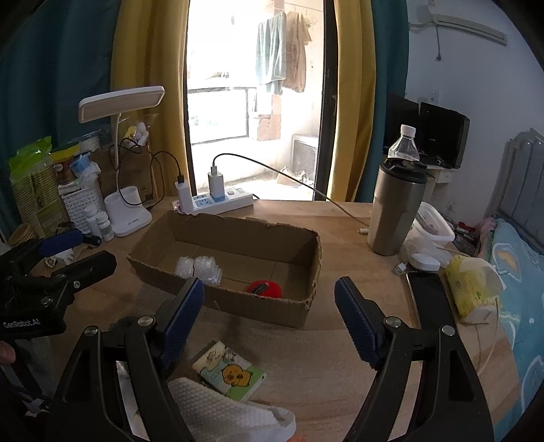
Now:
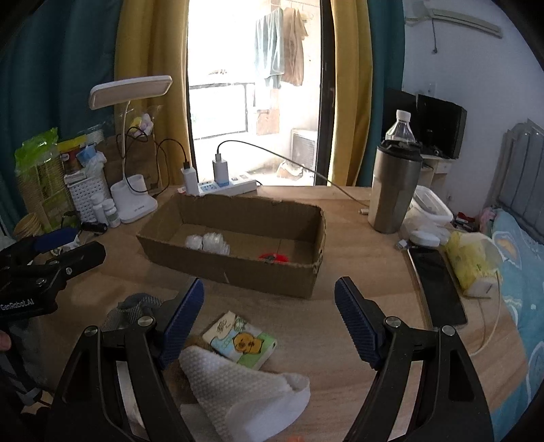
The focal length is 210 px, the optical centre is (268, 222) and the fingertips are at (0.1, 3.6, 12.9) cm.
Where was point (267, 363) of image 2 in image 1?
[256, 393]
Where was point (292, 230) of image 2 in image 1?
[286, 254]
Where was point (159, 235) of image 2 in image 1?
[149, 256]
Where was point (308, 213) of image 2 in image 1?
[304, 237]
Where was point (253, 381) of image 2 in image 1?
[240, 414]
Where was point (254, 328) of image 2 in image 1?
[243, 361]
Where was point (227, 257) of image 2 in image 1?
[217, 288]
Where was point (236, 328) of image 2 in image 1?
[225, 360]
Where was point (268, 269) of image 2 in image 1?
[258, 300]
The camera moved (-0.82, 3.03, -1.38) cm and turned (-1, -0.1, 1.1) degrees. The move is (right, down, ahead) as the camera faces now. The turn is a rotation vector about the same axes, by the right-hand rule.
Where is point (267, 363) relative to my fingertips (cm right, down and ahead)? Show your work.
In image 1: (256, 393)
Lens distortion: too large to triangulate
Depth: about 18.4 cm
Right of the camera: about -0.1 cm
Down from the camera: about 14.8 cm
Offset = (right, down, depth) - fingertips = (-0.1, 14.8, 18.4) - (0.1, 3.6, 12.9) = (-0.2, 11.2, 5.5) cm
Between the fingers? no
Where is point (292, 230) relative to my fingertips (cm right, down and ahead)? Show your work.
In image 1: (286, 254)
Lens distortion: small
Corrected for the turn = (286, 254) rotated by (1, 0.1, -1.1) degrees = (287, 250)
Disparity in y = 250 - 230 = 20 px
Pixels from centre = 250 - 222 = 28 px
Depth = (focal length * move down - pixels from centre * move ahead) / disparity = (210 * 3.03 - 28 * (-1.38)) / 20 = (636.3 - (-38.64)) / 20 = 674.94 / 20 = 33.7 cm
Right of the camera = (x - centre x) * depth / focal length = (292 - 268) * 33.7 / 210 = 3.9 cm
Down from the camera = (y - centre y) * depth / focal length = (230 - 222) * 33.7 / 210 = 1.3 cm
Offset = (right, down, depth) - fingertips = (3.9, 1.3, 33.7) - (0.1, 3.6, 12.9) = (3.8, -2.3, 20.8) cm
Between the fingers? no
